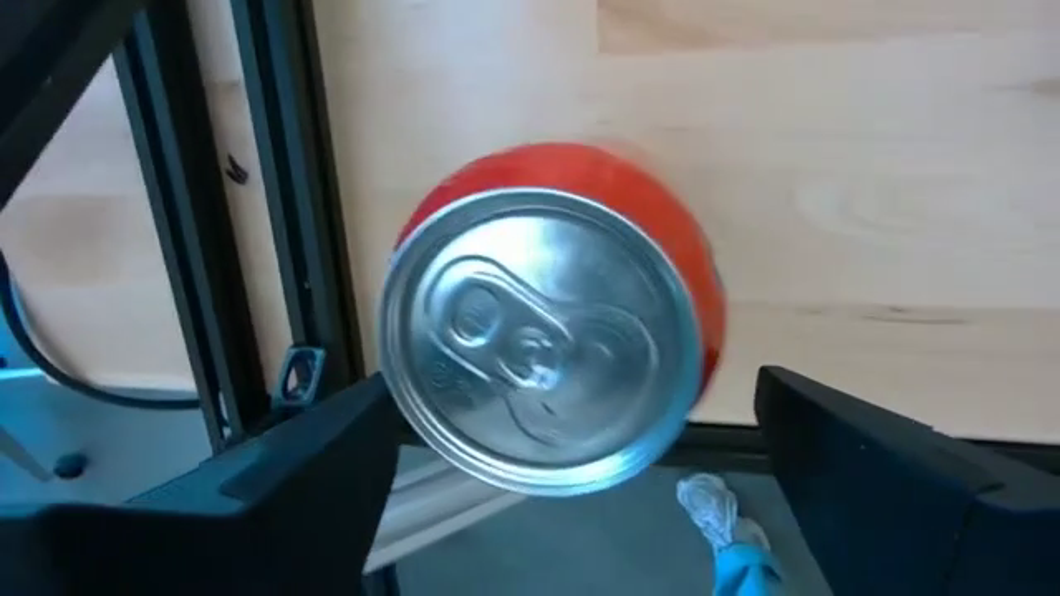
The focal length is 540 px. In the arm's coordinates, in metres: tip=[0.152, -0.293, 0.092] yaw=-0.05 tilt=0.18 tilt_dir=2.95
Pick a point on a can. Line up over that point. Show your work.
Can: at (554, 303)
Spot straight below the gripper: (583, 395)
Offset right in the picture ≈ -0.003 m
Offset up in the picture ≈ 0.025 m
Picture right, in the arm's axes = (cos(yaw), sin(yaw)) = (cos(-0.05), sin(-0.05)) = (0.999, -0.050)
Picture up, in the arm's axes = (-sin(yaw), cos(yaw)) = (0.050, 0.999)
Move = offset right × picture right + offset up × picture up = -0.003 × (0.999, -0.050) + 0.025 × (0.050, 0.999) = (-0.002, 0.025) m
Target = tip + move = (0.152, -0.293) + (-0.002, 0.025) = (0.150, -0.268) m
Length of the move = √((-0.002)² + 0.025²) = 0.025 m
Already lined up (within 0.02 m)? 0.025 ≥ 0.02, so no
